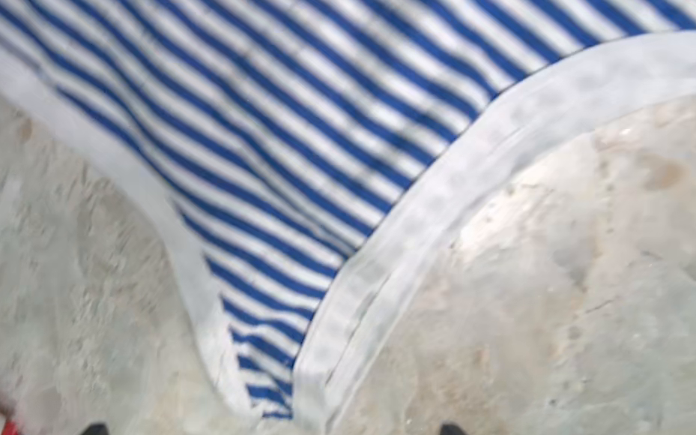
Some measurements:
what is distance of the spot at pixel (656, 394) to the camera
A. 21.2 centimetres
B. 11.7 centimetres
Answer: A. 21.2 centimetres
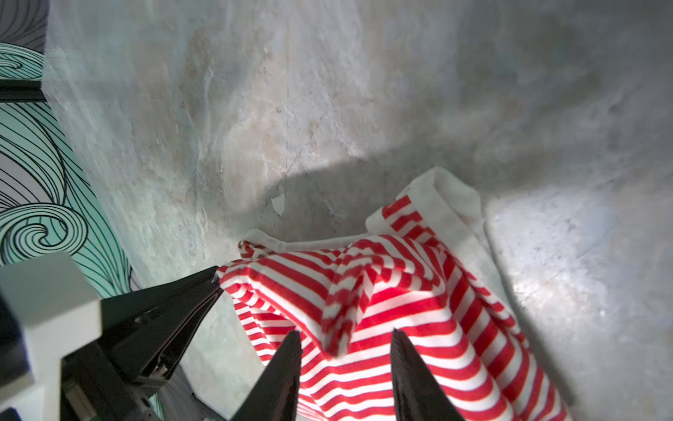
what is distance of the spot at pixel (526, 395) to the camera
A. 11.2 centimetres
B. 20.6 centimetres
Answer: A. 11.2 centimetres
